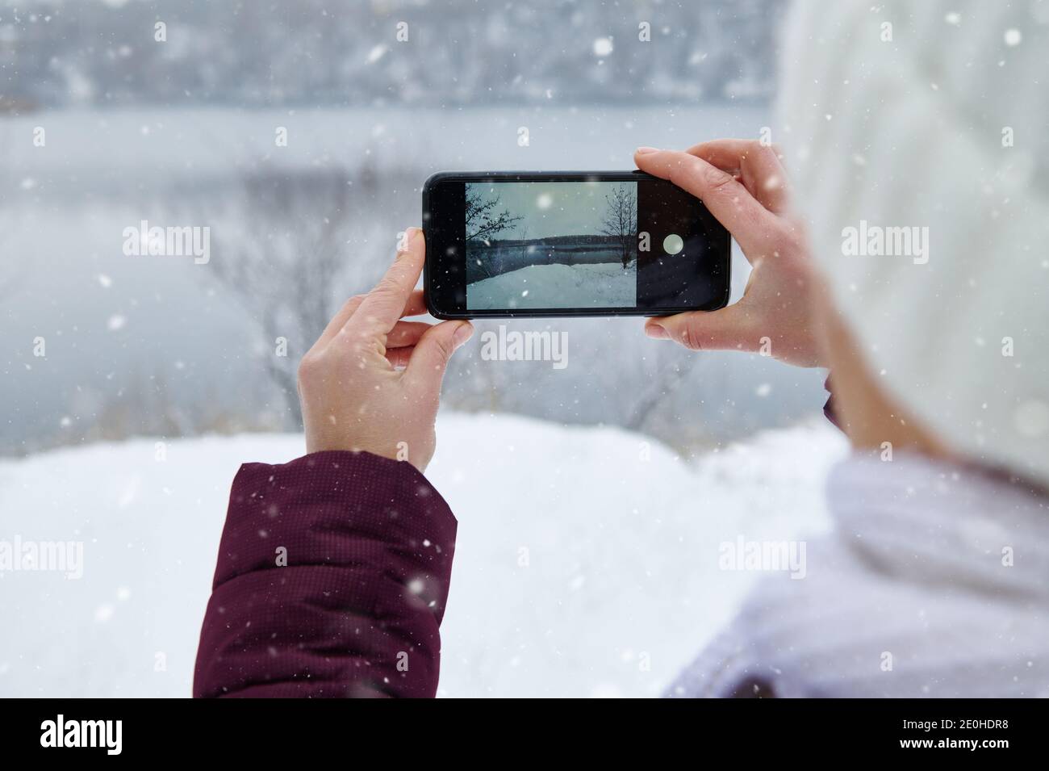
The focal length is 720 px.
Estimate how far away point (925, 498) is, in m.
0.168
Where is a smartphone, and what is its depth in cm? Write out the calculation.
Position in the image: (570, 246)
Edges: (427, 240), (729, 253)
Span in the image = sqrt((729 - 427)^2 + (253 - 240)^2) = 302 px
True span ≈ 14.2 cm
Distance from the camera = focal length * true span / span in the image = 720 * 14.2 / 302 = 33.9 cm
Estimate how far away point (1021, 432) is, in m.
0.167
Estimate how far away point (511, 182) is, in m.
0.338
